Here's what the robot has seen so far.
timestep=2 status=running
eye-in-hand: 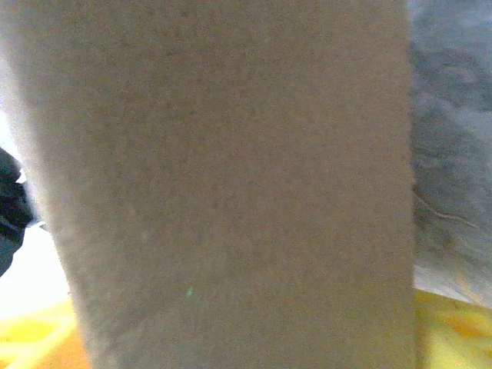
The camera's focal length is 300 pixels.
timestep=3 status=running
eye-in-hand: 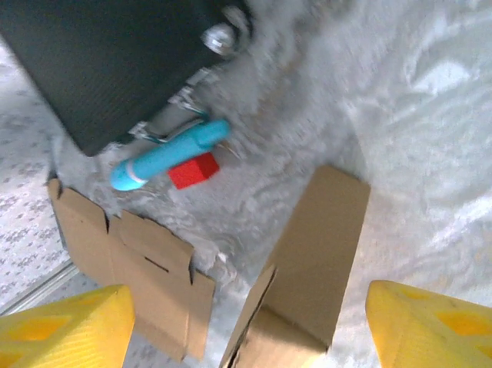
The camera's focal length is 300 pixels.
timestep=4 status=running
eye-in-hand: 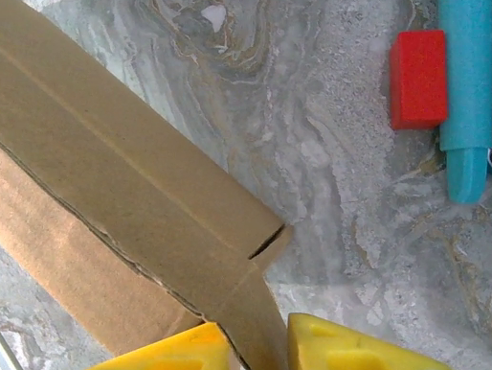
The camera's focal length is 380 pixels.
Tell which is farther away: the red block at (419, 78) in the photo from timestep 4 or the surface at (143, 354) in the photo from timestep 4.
the red block at (419, 78) in the photo from timestep 4
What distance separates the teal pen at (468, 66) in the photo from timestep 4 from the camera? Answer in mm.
approximately 233 millimetres
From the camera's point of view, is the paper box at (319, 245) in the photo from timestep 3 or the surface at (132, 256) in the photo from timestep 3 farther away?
the surface at (132, 256) in the photo from timestep 3
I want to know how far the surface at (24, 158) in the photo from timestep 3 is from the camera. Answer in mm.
approximately 590 millimetres
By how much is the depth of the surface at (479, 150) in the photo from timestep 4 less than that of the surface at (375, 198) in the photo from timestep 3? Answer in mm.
53 millimetres
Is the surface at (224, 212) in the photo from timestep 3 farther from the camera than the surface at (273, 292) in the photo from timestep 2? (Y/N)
Y
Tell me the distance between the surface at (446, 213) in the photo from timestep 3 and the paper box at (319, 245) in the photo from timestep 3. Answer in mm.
approximately 135 millimetres
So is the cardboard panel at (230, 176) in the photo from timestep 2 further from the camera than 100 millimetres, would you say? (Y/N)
N
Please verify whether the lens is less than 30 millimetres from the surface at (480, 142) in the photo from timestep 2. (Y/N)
N
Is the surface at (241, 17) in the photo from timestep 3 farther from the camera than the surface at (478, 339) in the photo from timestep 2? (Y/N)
Y
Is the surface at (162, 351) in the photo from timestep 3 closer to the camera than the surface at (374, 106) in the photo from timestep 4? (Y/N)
N
